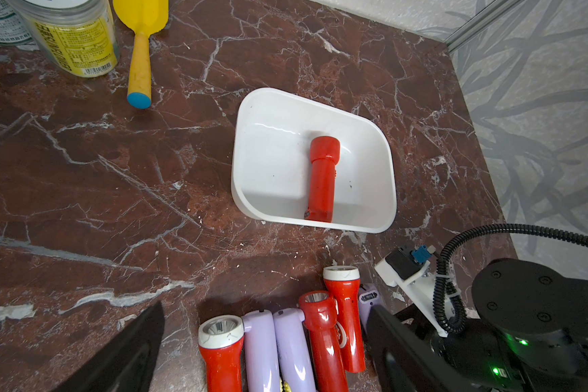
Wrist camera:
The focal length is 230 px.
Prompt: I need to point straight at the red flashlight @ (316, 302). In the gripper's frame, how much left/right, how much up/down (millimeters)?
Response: Move the gripper 64 mm right and 154 mm down.

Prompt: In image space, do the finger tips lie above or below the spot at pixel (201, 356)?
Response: In the photo, the finger tips are above the spot at pixel (201, 356).

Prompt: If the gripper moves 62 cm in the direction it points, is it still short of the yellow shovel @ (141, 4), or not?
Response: Nope.

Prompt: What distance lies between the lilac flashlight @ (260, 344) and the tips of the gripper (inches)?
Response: 7.4 in.

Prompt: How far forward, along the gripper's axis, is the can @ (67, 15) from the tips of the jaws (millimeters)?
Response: I'd say 194 mm.

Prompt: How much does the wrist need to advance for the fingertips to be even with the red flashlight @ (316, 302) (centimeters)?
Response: Roughly 12.6 cm.

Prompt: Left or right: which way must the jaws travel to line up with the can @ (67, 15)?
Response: That's left.

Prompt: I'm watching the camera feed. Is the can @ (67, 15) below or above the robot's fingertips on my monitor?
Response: In the photo, the can @ (67, 15) is above the robot's fingertips.

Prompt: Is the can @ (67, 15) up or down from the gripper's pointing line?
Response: In the gripper's own frame, the vertical direction toward the can @ (67, 15) is up.

